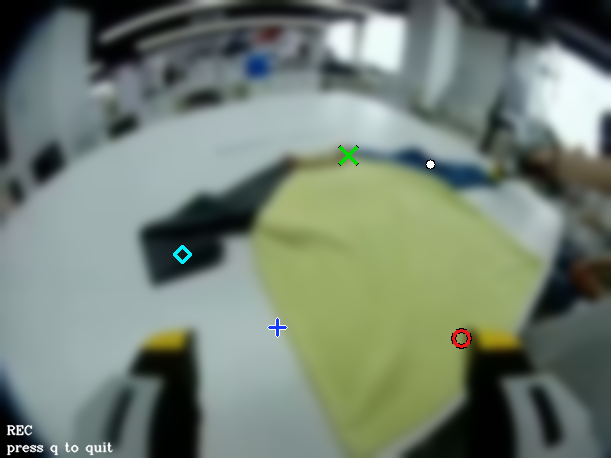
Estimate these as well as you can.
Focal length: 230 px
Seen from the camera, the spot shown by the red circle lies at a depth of 16.4 cm.
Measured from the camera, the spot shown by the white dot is 41.8 cm away.
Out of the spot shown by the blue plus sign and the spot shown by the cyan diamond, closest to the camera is the spot shown by the blue plus sign.
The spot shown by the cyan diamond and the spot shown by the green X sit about 34.4 cm from each other.
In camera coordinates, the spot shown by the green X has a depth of 43.2 cm.
